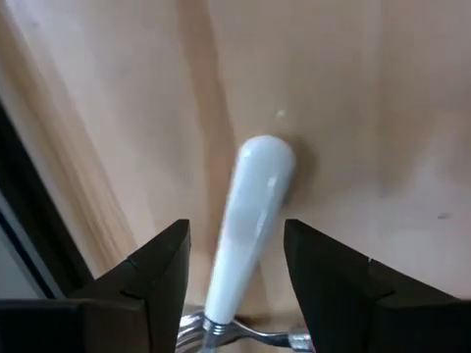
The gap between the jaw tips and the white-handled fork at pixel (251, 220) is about 0.6 centimetres.
